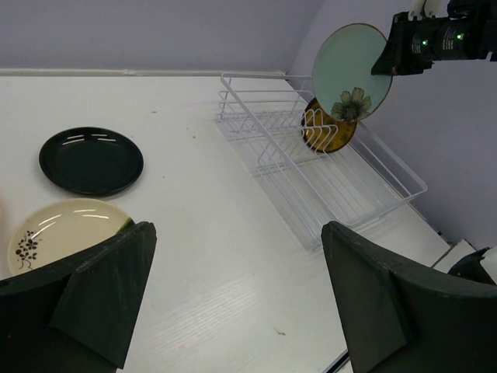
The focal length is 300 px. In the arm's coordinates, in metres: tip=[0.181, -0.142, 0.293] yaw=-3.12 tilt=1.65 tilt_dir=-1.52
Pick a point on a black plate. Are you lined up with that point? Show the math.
Black plate: at (90, 161)
Spot straight below the gripper: (157, 368)
Gap right in the image ≈ -0.167 m
Gap up in the image ≈ 0.281 m
Image right, in the arm's axes = (cos(yaw), sin(yaw)) = (cos(-3.12), sin(-3.12)) = (-1.000, -0.022)
Image up, in the arm's axes = (-sin(yaw), cos(yaw)) = (0.022, -1.000)
Move = gap right × image right + gap up × image up = -0.167 × (-1.000, -0.022) + 0.281 × (0.022, -1.000) = (0.173, -0.277) m
Goal = tip + move = (0.181, -0.142) + (0.173, -0.277) = (0.354, -0.419) m
Distance to move = √(0.173² + (-0.277)²) = 0.327 m
Lined up (within 0.02 m)? 0.327 ≥ 0.02, so no
